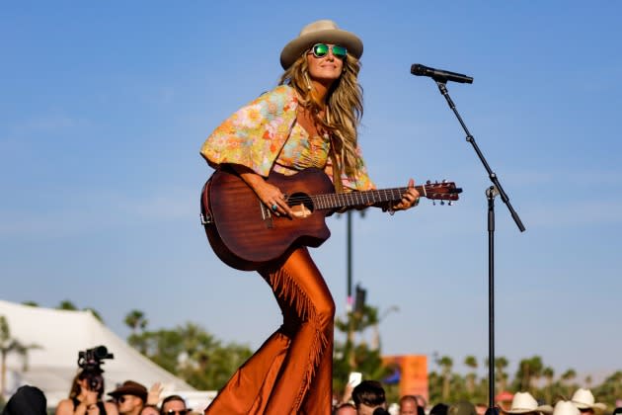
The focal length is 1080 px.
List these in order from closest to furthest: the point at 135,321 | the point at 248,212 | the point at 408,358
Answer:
the point at 248,212 < the point at 408,358 < the point at 135,321

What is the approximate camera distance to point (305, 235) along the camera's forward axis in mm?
5879

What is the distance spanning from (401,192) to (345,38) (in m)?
0.96

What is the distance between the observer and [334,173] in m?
6.40

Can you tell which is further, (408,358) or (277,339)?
(408,358)

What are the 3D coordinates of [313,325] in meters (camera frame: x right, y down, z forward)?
(0.01, 0.64, 5.90)

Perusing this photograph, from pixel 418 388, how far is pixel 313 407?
35.8m

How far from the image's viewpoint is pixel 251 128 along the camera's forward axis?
605cm

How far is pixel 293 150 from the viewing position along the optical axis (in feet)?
20.1

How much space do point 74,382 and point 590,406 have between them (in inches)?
212

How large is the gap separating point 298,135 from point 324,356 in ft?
4.12

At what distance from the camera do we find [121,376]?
25156 millimetres

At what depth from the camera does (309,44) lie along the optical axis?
6.37 meters

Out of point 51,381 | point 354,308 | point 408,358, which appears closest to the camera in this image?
point 51,381

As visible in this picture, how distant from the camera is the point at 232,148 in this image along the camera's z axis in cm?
593

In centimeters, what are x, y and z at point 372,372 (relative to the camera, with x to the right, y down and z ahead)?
(199, 530, 3484)

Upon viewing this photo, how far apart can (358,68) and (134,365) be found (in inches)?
827

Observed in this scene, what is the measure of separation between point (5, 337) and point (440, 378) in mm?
44980

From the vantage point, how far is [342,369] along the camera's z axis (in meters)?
33.2

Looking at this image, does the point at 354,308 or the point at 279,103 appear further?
the point at 354,308

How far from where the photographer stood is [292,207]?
5922 mm

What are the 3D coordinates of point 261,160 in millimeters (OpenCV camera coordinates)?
(-273, -257, 5914)
